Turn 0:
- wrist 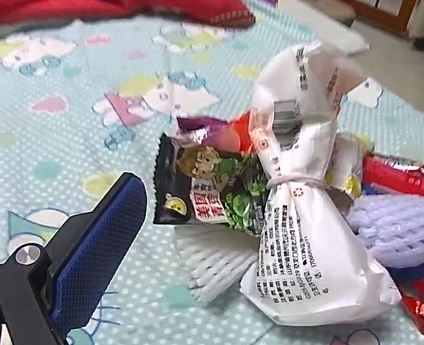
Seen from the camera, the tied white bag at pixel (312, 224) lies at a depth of 18 centimetres.
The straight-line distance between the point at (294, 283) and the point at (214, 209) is 6 centimetres.
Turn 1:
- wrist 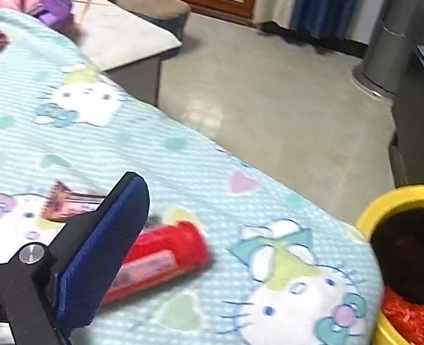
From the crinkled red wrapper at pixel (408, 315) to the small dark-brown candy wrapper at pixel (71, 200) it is 46 centimetres.
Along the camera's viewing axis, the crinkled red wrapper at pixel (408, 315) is 46 centimetres out.
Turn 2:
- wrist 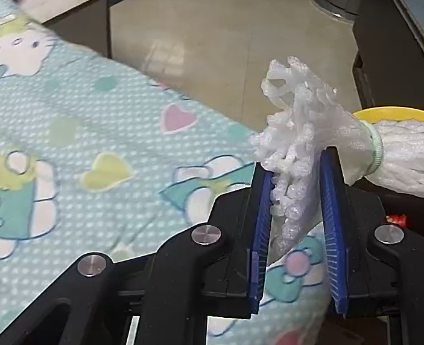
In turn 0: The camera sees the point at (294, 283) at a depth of 18 centimetres.
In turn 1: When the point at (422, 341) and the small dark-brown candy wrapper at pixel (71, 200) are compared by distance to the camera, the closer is the small dark-brown candy wrapper at pixel (71, 200).
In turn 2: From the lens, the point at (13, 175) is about 23 centimetres away.
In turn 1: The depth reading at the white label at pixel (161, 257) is 23 centimetres.
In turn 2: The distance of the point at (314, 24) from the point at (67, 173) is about 157 centimetres.
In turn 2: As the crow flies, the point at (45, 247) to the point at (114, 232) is 4 centimetres.
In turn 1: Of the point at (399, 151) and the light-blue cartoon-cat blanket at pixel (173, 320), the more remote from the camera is the point at (399, 151).
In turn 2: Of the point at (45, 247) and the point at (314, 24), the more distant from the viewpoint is the point at (314, 24).
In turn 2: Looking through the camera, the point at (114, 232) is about 22 centimetres away.
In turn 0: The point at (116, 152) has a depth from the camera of 29 centimetres.
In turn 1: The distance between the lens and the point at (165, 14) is 148 centimetres.
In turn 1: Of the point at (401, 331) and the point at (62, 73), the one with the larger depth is the point at (401, 331).
